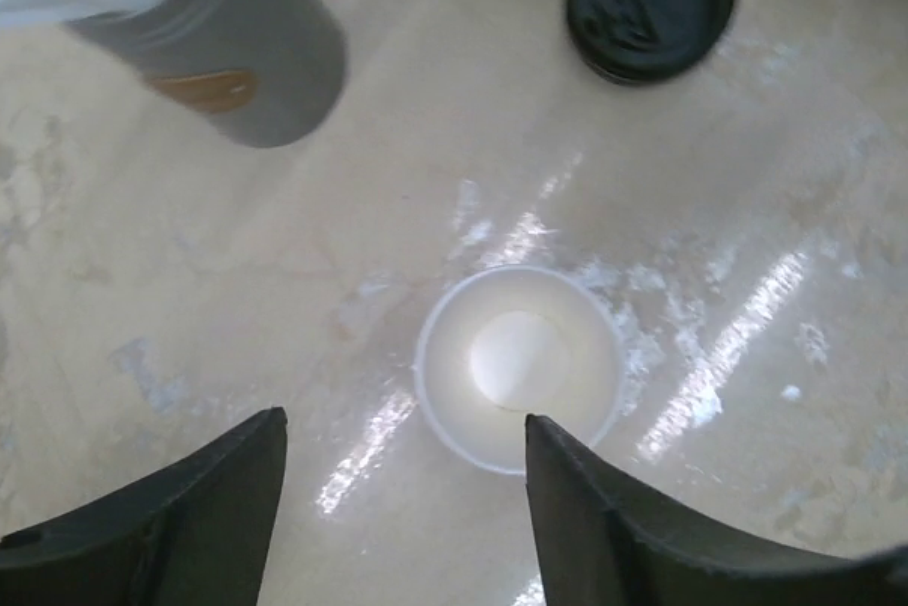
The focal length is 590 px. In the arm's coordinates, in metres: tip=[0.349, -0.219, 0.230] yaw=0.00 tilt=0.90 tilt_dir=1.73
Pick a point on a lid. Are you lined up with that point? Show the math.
Lid: pixel (642, 20)
Going straight down, the gripper lands at: (482, 385)
Gap right in the picture ≈ 0.092 m
Gap up in the picture ≈ 0.208 m
Picture right, in the arm's axes = (cos(yaw), sin(yaw)) = (cos(0.00), sin(0.00)) = (1.000, 0.000)
Picture up, in the arm's axes = (-sin(yaw), cos(yaw)) = (0.000, 1.000)
Move = gap right × picture right + gap up × picture up = 0.092 × (1.000, 0.000) + 0.208 × (0.000, 1.000) = (0.092, 0.208) m
New position = tip + move = (0.349, -0.219) + (0.092, 0.208) = (0.441, -0.011) m
Length of the move = √(0.092² + 0.208²) = 0.227 m
Lined up (within 0.02 m)? 0.227 ≥ 0.02, so no
